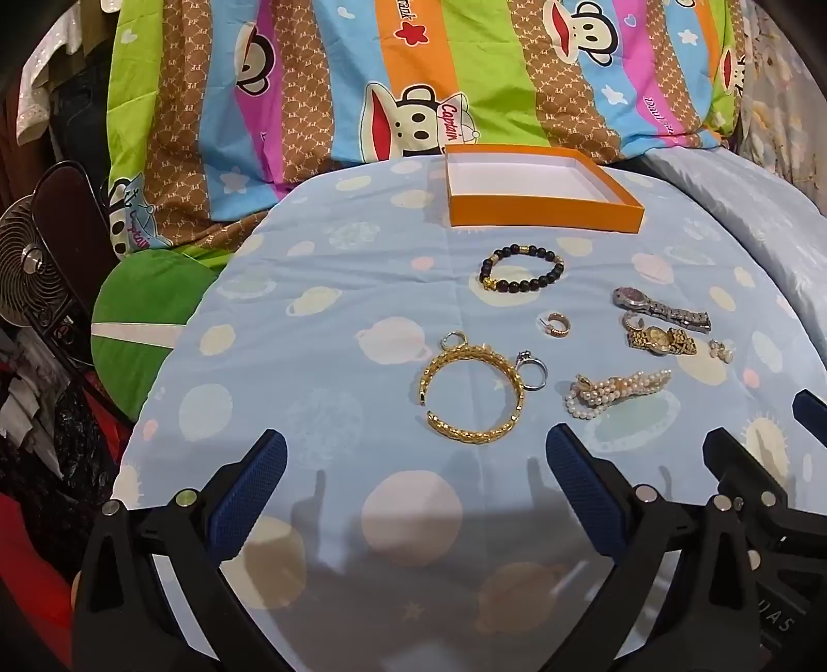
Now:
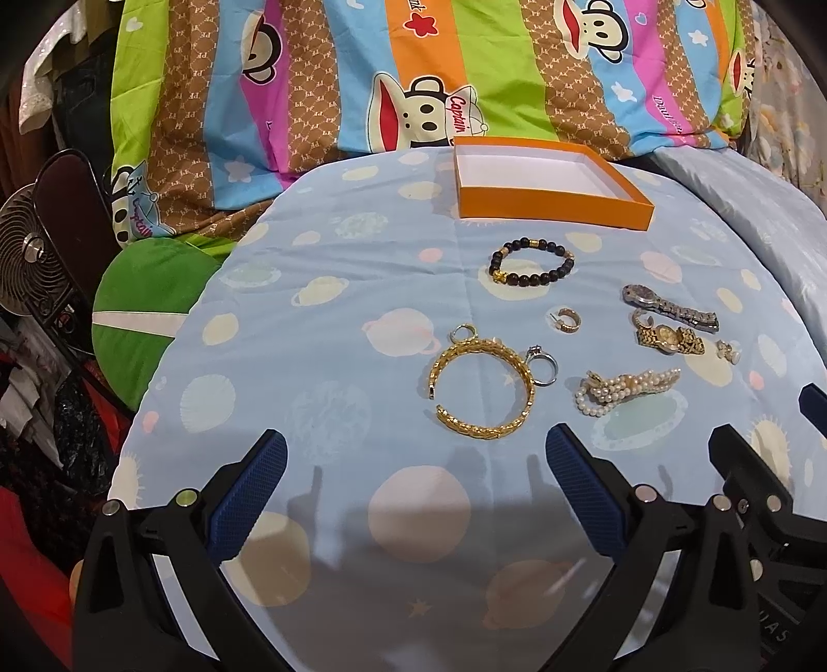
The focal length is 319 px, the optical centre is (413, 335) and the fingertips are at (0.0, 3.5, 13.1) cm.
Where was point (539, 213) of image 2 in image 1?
[529, 219]
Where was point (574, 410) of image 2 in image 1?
[564, 413]
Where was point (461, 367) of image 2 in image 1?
[452, 373]
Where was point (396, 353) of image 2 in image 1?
[388, 360]
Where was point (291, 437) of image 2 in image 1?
[288, 439]
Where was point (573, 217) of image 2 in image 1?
[564, 222]
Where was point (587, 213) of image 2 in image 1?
[578, 217]
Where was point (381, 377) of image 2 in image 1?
[374, 384]
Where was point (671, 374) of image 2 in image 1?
[661, 375]
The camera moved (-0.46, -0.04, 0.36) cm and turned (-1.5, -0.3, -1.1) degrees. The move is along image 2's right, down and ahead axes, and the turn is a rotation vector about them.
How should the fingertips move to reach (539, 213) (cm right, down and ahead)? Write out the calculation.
Same point in image 1: (529, 219)
Lens distortion: too large to triangulate
Depth ~ 26.9 cm
Right of the camera ~ 11.9 cm
Down from the camera ~ -11.5 cm
Offset = (right, down, depth) - fingertips = (11.9, -11.5, 26.9) - (0.0, 3.5, 13.1) = (11.9, -15.0, 13.8) cm
Between the fingers? no
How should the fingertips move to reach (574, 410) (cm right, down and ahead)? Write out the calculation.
Same point in image 1: (564, 413)
Lens distortion: too large to triangulate
Depth ~ 15.3 cm
Right of the camera ~ 8.7 cm
Down from the camera ~ 4.0 cm
Offset = (right, down, depth) - fingertips = (8.7, 4.0, 15.3) - (0.0, 3.5, 13.1) = (8.7, 0.5, 2.2) cm
Between the fingers? no
